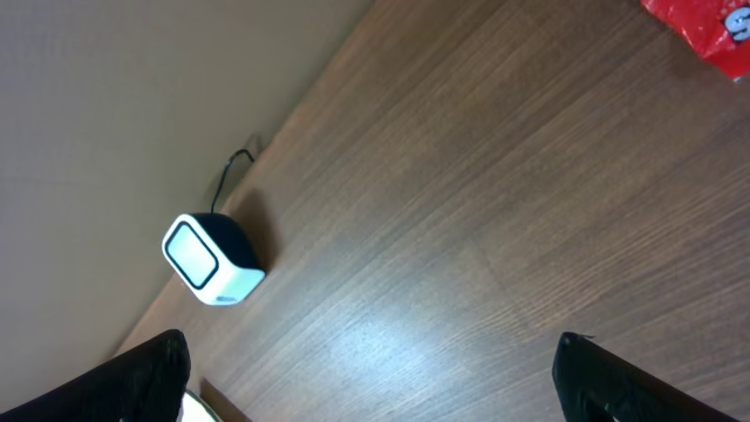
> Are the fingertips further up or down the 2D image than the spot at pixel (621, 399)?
Up
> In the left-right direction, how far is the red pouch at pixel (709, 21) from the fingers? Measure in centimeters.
Right: 22.9 cm
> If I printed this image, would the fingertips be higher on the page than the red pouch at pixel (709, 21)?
No
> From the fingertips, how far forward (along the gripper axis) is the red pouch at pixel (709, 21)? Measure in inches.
Approximately 8.6 in
